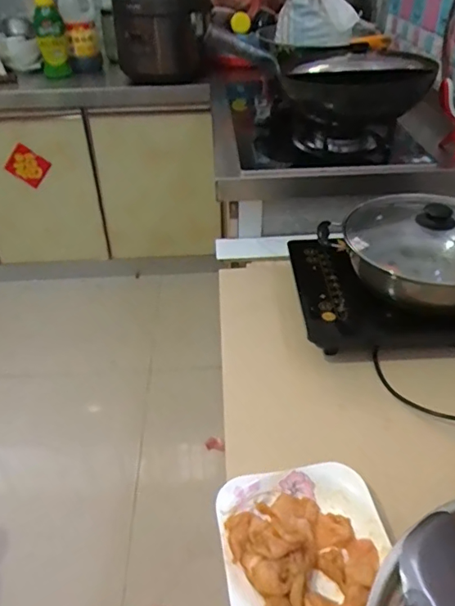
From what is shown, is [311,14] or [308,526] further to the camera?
[311,14]

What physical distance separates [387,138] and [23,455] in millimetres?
1411

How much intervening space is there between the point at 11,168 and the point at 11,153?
7.8 centimetres

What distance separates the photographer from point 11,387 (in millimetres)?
1730

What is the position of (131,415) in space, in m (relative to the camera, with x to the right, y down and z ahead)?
(-0.320, 0.375, 1.641)

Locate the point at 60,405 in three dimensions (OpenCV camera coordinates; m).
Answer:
(-0.580, 0.355, 1.708)

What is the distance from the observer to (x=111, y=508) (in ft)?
4.340

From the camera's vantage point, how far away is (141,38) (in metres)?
1.535

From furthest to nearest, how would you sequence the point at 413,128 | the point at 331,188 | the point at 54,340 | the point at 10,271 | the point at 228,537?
the point at 10,271 > the point at 54,340 > the point at 413,128 > the point at 331,188 > the point at 228,537

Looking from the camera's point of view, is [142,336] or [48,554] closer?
[48,554]

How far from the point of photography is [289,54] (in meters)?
1.317

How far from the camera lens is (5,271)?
2127 millimetres

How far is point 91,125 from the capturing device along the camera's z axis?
1684mm

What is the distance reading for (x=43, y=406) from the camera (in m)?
1.707

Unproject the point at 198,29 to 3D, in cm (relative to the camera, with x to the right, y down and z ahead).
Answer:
(-9.3, -87.4, 158.7)

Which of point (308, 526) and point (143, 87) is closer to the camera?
point (308, 526)

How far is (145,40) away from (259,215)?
2.705 feet

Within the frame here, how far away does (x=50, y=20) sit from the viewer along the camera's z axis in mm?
1580

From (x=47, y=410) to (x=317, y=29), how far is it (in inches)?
56.52

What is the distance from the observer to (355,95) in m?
1.011

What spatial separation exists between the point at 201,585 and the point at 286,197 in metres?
0.963

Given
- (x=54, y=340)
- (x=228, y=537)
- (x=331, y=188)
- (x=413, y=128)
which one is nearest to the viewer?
(x=228, y=537)

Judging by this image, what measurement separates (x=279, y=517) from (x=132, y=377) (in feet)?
4.126
